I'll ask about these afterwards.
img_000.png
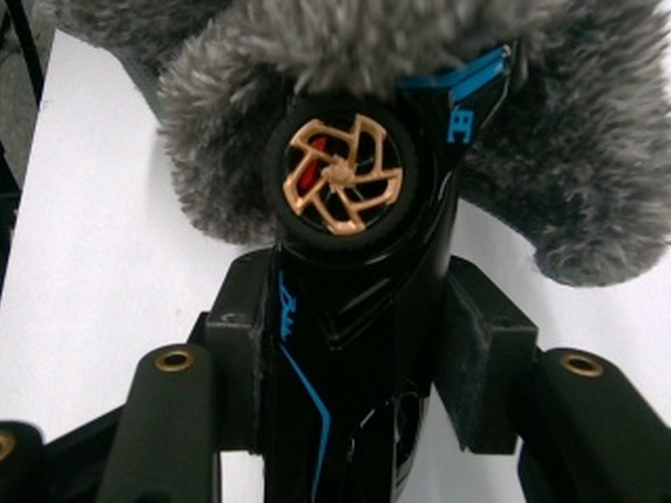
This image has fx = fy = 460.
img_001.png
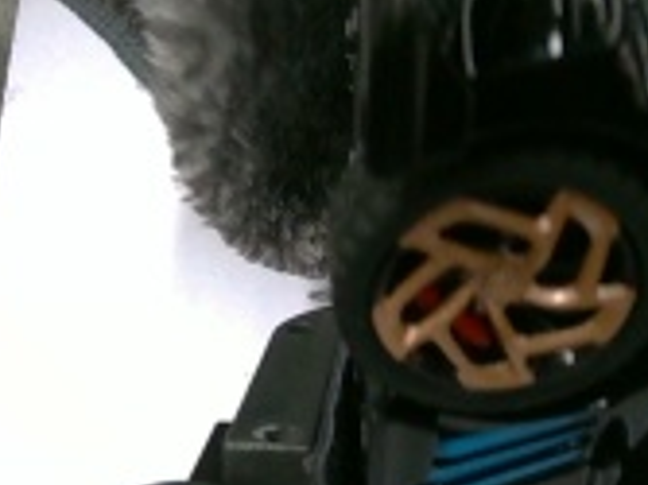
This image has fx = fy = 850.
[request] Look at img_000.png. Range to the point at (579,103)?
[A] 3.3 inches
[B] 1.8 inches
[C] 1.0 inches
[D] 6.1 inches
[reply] [A]
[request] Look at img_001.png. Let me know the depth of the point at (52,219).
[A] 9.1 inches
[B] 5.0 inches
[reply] [A]
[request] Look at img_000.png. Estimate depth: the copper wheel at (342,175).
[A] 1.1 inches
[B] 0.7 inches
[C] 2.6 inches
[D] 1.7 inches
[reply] [C]
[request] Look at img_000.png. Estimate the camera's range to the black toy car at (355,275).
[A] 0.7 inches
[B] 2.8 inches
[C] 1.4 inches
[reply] [B]
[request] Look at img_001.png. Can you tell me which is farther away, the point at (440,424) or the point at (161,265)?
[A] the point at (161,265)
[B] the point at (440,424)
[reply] [A]
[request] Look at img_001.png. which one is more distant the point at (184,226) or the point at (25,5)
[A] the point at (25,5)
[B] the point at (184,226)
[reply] [A]
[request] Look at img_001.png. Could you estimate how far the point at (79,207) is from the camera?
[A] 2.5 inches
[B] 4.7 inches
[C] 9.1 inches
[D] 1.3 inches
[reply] [C]
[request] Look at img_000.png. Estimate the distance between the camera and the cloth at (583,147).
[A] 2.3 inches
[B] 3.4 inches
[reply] [B]
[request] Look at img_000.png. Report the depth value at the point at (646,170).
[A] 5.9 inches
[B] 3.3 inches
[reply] [B]
